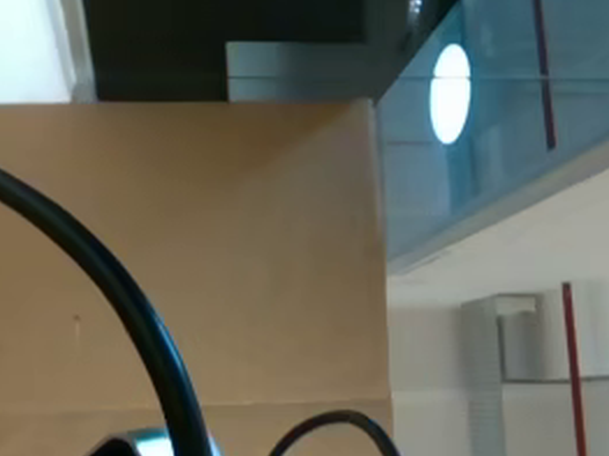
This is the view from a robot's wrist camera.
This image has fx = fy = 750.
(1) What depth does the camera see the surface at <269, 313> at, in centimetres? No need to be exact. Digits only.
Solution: 100
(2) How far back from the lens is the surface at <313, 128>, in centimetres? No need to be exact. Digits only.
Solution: 107
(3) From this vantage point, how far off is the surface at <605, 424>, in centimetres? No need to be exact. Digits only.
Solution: 335
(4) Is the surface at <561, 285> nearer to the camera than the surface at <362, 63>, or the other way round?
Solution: surface at <362, 63>
